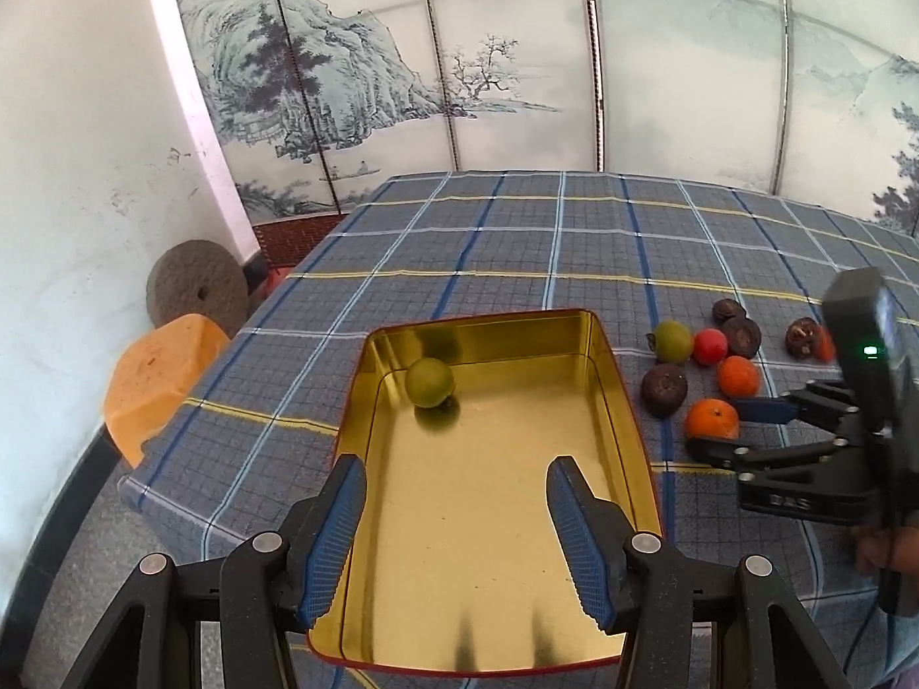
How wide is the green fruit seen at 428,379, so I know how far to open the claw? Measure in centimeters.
That'd be about 4 centimeters.
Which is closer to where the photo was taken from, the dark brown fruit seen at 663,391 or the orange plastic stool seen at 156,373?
The dark brown fruit is the nearer one.
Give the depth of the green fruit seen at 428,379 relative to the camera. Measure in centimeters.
29 centimeters, roughly.
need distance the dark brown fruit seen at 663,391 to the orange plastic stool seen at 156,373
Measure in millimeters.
It's about 880 millimeters.
